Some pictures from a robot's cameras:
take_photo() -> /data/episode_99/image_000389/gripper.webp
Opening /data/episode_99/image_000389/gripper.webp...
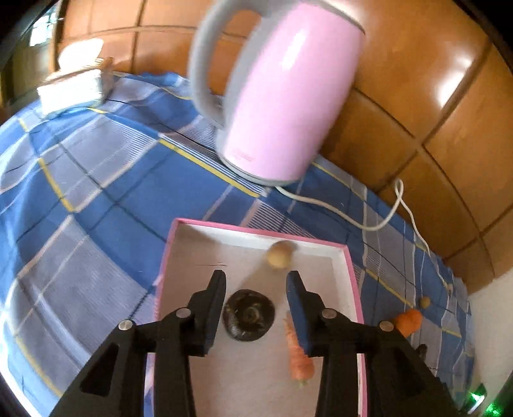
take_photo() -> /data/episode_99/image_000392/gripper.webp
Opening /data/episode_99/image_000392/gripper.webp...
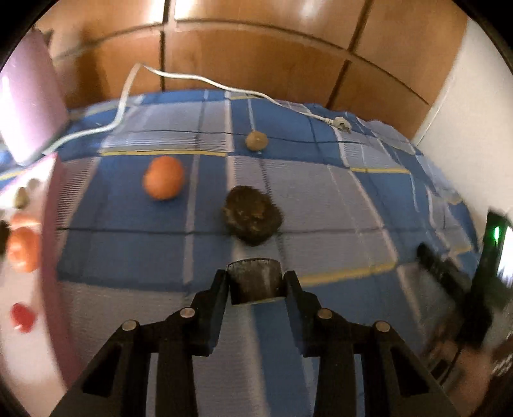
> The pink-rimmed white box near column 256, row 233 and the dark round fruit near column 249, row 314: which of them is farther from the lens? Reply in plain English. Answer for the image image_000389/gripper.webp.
The pink-rimmed white box, I'd say.
